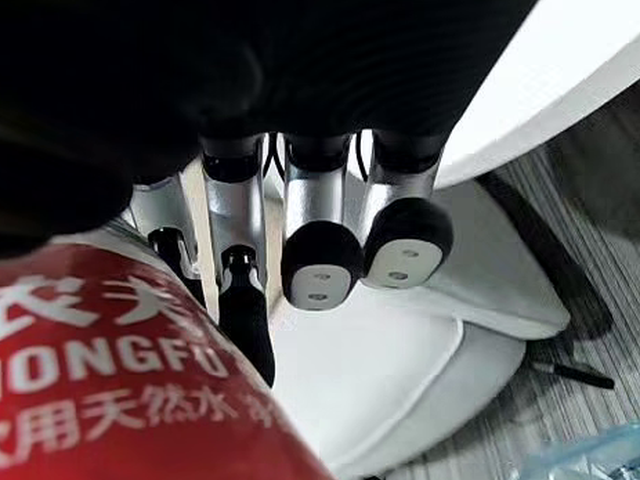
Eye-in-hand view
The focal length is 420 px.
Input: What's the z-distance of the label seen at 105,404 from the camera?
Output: 55 mm
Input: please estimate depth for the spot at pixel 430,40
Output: 57 mm
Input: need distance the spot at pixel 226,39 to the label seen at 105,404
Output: 50 mm
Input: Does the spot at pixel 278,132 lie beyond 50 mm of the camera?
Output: yep
